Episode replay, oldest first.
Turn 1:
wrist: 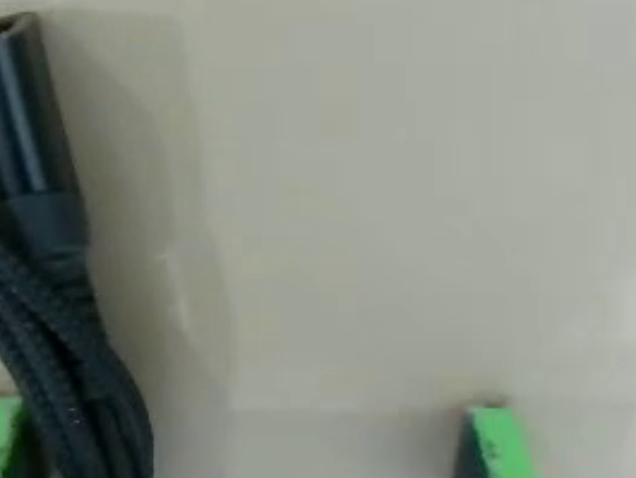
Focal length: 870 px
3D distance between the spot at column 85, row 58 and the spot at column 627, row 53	7.9 cm
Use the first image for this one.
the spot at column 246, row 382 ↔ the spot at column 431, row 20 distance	6.5 cm
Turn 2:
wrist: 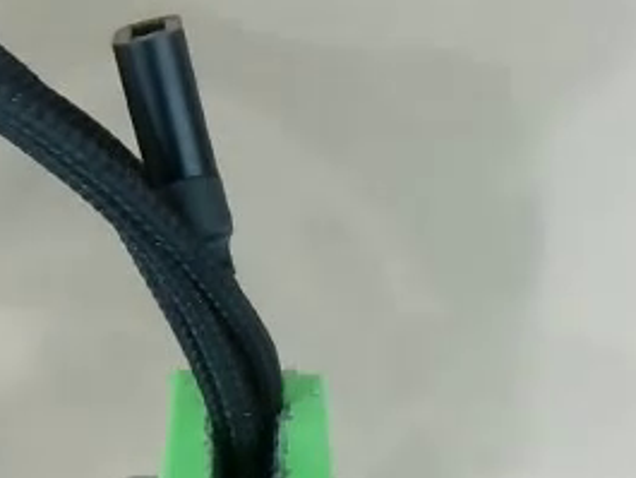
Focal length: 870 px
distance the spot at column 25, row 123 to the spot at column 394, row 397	12.6 cm
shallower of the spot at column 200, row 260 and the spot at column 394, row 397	the spot at column 200, row 260
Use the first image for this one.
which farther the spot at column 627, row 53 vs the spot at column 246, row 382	the spot at column 246, row 382
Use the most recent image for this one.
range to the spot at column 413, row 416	21.4 cm
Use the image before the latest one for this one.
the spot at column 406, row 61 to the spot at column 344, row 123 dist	1.3 cm
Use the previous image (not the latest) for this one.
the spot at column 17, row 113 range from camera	10.7 cm
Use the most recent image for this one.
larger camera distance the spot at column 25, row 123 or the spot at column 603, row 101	the spot at column 603, row 101
